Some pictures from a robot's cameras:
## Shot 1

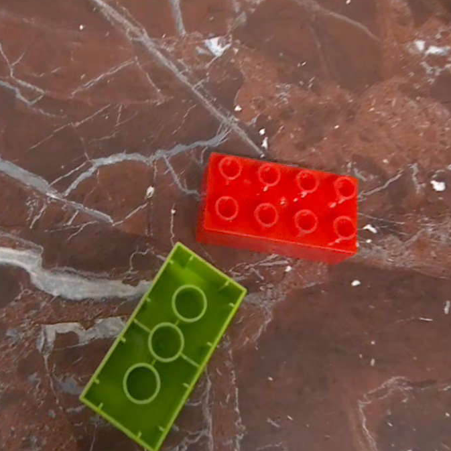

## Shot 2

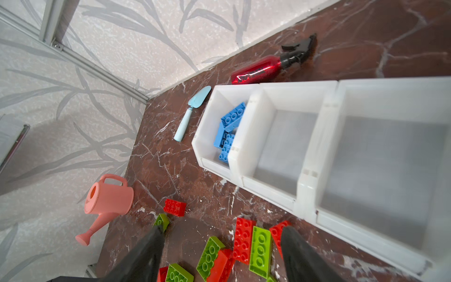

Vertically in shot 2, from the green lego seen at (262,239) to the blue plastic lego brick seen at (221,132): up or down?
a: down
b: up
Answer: b
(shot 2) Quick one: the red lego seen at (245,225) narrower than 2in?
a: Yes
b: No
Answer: a
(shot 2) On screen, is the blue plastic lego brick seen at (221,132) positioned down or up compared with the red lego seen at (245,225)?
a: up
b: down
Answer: a
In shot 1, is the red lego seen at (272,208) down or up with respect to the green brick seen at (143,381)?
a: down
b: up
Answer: b
